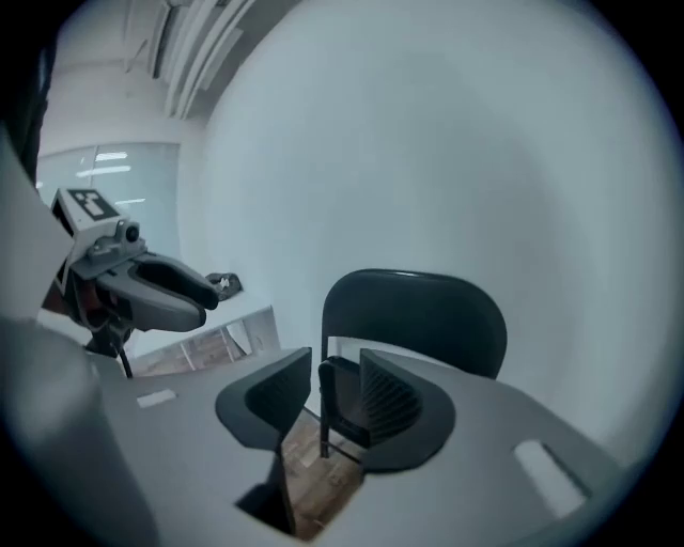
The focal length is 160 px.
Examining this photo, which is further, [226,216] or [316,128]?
[226,216]

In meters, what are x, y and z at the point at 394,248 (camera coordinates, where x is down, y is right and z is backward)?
(-0.048, 0.133, -0.355)

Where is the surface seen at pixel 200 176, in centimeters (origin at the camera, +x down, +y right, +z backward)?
(-91.8, -134.7, -118.1)

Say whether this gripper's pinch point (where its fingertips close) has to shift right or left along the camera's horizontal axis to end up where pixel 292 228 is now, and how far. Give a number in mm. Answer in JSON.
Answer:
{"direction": "left", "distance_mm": 149}

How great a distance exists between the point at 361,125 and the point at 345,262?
37.0 centimetres

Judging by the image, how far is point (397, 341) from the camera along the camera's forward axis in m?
0.375

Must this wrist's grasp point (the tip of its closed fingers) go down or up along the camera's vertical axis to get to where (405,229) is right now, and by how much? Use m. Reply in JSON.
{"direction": "up", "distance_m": 0.141}

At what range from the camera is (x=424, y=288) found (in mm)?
315

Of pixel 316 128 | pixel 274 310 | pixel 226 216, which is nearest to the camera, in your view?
pixel 316 128

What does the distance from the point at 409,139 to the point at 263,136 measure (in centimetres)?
63.5

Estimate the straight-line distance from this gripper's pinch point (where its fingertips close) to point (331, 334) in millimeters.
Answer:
404

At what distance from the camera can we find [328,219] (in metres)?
0.453

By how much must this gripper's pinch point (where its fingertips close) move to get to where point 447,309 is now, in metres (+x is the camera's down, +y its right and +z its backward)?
(0.029, 0.236, -0.185)

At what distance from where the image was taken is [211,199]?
102.7 cm

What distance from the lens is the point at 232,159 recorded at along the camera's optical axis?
29.66 inches

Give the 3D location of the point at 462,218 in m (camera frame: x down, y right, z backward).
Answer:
(-0.099, 0.243, -0.260)

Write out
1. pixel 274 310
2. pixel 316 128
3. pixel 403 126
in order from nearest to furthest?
1. pixel 403 126
2. pixel 316 128
3. pixel 274 310

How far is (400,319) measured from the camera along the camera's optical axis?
357 millimetres

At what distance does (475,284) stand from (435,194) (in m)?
0.198

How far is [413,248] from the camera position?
32.9 centimetres

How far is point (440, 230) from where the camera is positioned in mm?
288

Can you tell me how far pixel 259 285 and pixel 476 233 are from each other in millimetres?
877

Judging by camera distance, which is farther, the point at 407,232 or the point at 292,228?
the point at 292,228

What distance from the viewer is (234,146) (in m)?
0.725

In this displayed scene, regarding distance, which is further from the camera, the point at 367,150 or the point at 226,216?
the point at 226,216

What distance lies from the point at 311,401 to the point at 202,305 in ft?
3.205

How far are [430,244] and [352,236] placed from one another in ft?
0.635
